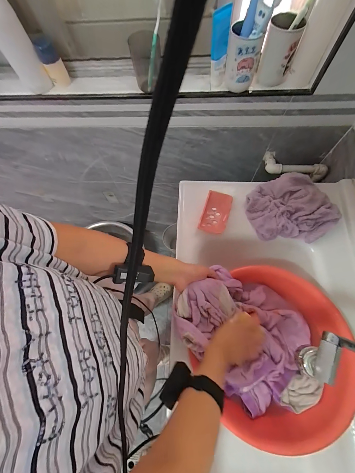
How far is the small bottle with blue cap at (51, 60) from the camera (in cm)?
56.7
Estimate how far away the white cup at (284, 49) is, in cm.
50.5
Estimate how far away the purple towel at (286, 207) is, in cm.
58.2
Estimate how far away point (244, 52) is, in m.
0.474
